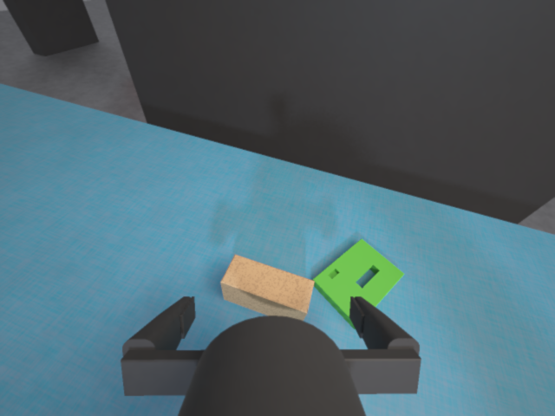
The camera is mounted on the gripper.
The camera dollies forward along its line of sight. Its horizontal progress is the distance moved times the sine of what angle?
About 42°.
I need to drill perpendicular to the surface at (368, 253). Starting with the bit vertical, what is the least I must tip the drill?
About 0°.
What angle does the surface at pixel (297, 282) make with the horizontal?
About 0°.
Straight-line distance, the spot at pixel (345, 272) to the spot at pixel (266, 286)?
About 8 centimetres.
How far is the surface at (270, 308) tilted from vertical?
About 0°.
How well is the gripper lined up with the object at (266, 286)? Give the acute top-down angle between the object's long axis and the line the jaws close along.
About 18°.
